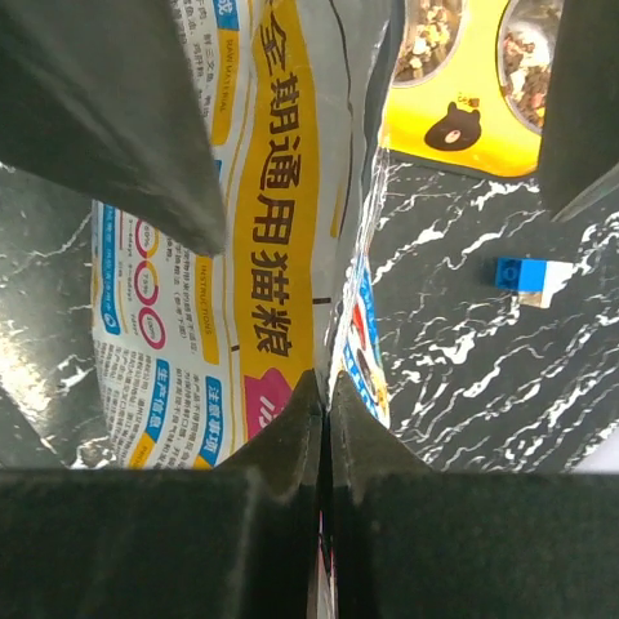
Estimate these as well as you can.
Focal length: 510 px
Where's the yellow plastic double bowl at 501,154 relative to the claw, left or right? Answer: Right
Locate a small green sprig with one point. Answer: No small green sprig in view
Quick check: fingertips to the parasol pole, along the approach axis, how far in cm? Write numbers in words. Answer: Not in this picture
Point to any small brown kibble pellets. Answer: 426,44
